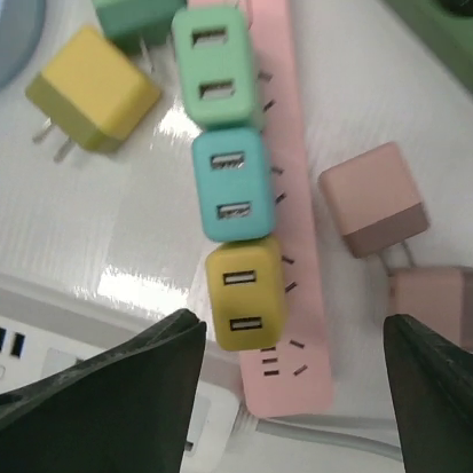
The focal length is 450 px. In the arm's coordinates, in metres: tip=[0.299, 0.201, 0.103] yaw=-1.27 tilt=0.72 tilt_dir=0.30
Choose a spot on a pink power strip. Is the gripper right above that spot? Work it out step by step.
Pink power strip: at (286, 377)
Spot straight below the gripper: (294, 283)
Gap right in the picture ≈ -0.004 m
Gap up in the picture ≈ -0.047 m
Picture right, in the arm's axes = (cos(yaw), sin(yaw)) = (cos(-1.27), sin(-1.27)) = (0.296, -0.955)
Picture up, in the arm's axes = (-sin(yaw), cos(yaw)) = (0.955, 0.296)
Move = gap right × picture right + gap up × picture up = -0.004 × (0.296, -0.955) + (-0.047) × (0.955, 0.296) = (-0.046, -0.010) m
Target = tip + move = (0.299, 0.201) + (-0.046, -0.010) = (0.253, 0.191) m
Length of the move = √((-0.046)² + (-0.010)²) = 0.047 m
Lined up (within 0.02 m)? 0.047 ≥ 0.02, so no
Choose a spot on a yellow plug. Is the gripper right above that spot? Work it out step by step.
Yellow plug: at (243, 268)
Spot straight below the gripper: (294, 283)
Gap right in the picture ≈ -0.019 m
Gap up in the picture ≈ 0.014 m
Picture right, in the arm's axes = (cos(yaw), sin(yaw)) = (cos(-1.27), sin(-1.27)) = (0.296, -0.955)
Picture up, in the arm's axes = (-sin(yaw), cos(yaw)) = (0.955, 0.296)
Move = gap right × picture right + gap up × picture up = -0.019 × (0.296, -0.955) + 0.014 × (0.955, 0.296) = (0.008, 0.022) m
Target = tip + move = (0.299, 0.201) + (0.008, 0.022) = (0.307, 0.223) m
Length of the move = √(0.008² + 0.022²) = 0.023 m
Lined up (within 0.02 m)? 0.023 ≥ 0.02, so no
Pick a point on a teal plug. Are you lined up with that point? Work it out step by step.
Teal plug: at (215, 56)
Spot straight below the gripper: (294, 283)
Gap right in the picture ≈ -0.028 m
Gap up in the picture ≈ 0.089 m
Picture right, in the arm's axes = (cos(yaw), sin(yaw)) = (cos(-1.27), sin(-1.27)) = (0.296, -0.955)
Picture up, in the arm's axes = (-sin(yaw), cos(yaw)) = (0.955, 0.296)
Move = gap right × picture right + gap up × picture up = -0.028 × (0.296, -0.955) + 0.089 × (0.955, 0.296) = (0.077, 0.053) m
Target = tip + move = (0.299, 0.201) + (0.077, 0.053) = (0.376, 0.254) m
Length of the move = √(0.077² + 0.053²) = 0.093 m
Lined up (within 0.02 m)? 0.093 ≥ 0.02, so no
